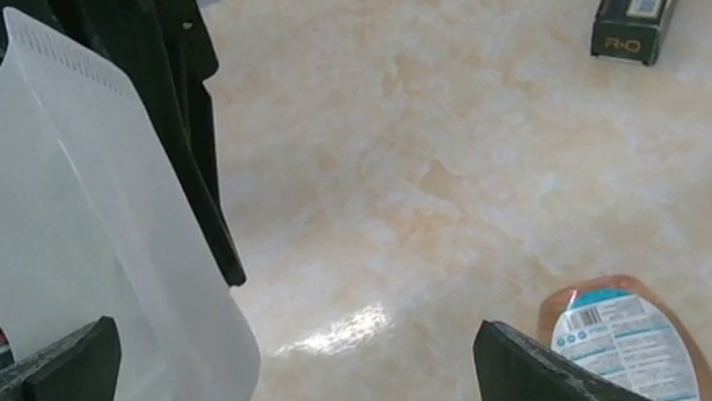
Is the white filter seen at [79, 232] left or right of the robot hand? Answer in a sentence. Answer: To reach the white filter seen at [79, 232], the hand has to go left.
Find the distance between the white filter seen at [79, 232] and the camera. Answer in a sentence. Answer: The depth of the white filter seen at [79, 232] is 5.0 in.
